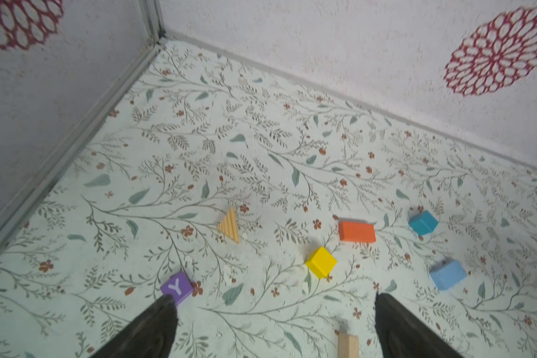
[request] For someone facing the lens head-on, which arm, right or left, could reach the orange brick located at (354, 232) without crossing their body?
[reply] left
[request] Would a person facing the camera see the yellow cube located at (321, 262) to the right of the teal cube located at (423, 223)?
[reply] yes
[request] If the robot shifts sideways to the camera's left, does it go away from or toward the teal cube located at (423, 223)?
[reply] away from
